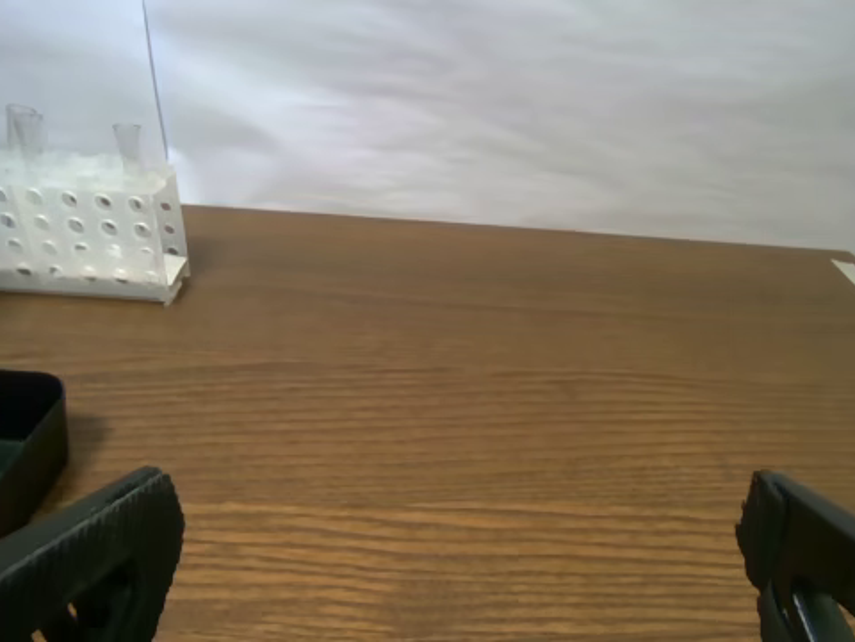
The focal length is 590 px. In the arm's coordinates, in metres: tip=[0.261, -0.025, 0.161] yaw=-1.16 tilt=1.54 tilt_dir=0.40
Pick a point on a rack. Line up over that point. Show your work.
Rack: pixel (43, 232)
Going straight down, the gripper lands: below the image
Gap right in the image ≈ -0.286 m
Gap up in the image ≈ 0.309 m
Image right, in the arm's axes = (cos(yaw), sin(yaw)) = (cos(-1.16), sin(-1.16)) = (0.399, -0.917)
Image up, in the arm's axes = (-sin(yaw), cos(yaw)) = (0.917, 0.399)
Move = gap right × image right + gap up × image up = -0.286 × (0.399, -0.917) + 0.309 × (0.917, 0.399) = (0.169, 0.386) m
Goal = tip + move = (0.261, -0.025) + (0.169, 0.386) = (0.430, 0.361) m
Distance to move = √(0.169² + 0.386²) = 0.421 m
Already lined up (within 0.02 m)? 0.421 ≥ 0.02, so no
